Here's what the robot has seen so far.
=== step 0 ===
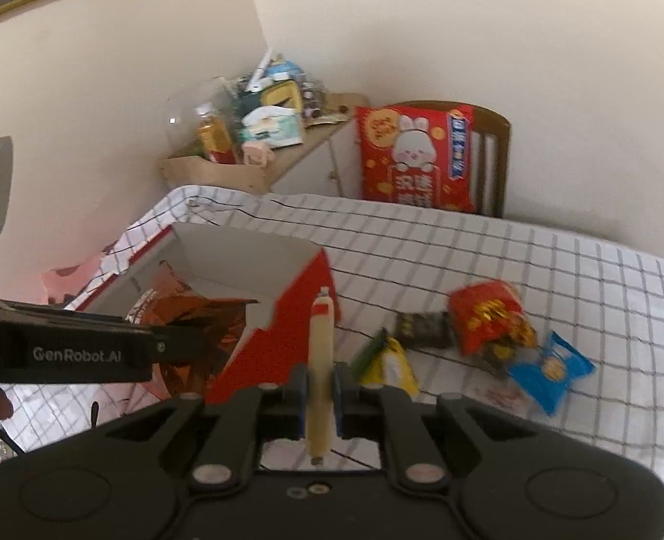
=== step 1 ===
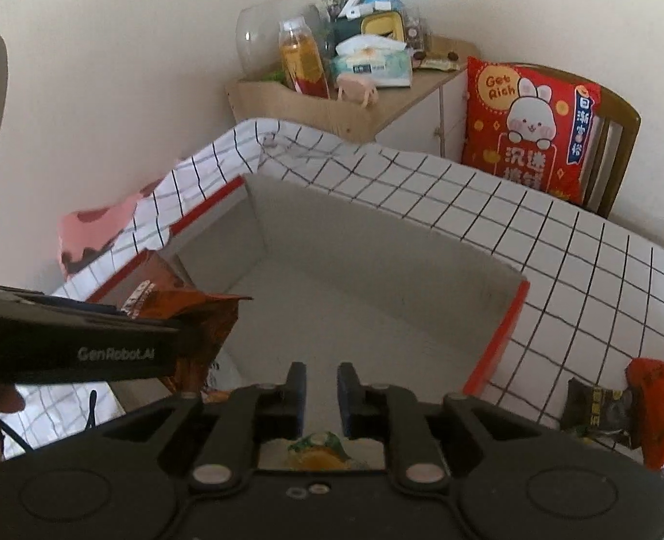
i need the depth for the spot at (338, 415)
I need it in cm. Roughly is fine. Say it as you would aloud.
twenty-seven centimetres
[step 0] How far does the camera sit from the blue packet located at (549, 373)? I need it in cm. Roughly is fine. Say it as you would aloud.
twenty-nine centimetres
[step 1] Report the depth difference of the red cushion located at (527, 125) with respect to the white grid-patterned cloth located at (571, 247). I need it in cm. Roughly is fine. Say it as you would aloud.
forty centimetres
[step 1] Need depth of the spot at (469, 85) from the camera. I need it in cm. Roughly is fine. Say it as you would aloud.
seventy-nine centimetres
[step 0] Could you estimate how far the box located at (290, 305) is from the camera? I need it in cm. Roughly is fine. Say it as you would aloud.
thirty-five centimetres
